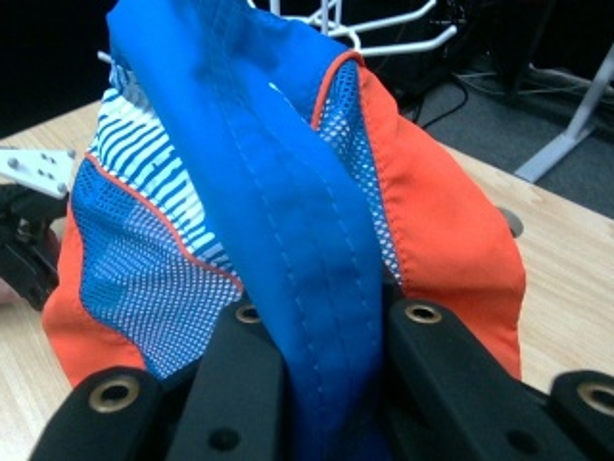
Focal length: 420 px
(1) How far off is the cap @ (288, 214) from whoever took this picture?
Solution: Somewhere near 7.2 centimeters.
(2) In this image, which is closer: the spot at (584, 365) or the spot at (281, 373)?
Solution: The spot at (281, 373) sits closer.
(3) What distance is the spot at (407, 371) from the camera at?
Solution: 6.9 centimeters or so.
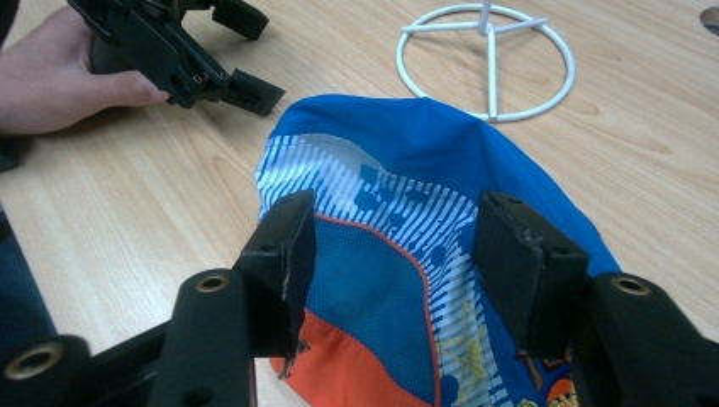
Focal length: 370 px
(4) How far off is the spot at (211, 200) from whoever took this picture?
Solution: Somewhere near 23.9 centimeters.
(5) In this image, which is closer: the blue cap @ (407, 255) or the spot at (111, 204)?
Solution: The blue cap @ (407, 255) sits closer.
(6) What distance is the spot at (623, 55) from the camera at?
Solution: 29.3 centimeters or so.
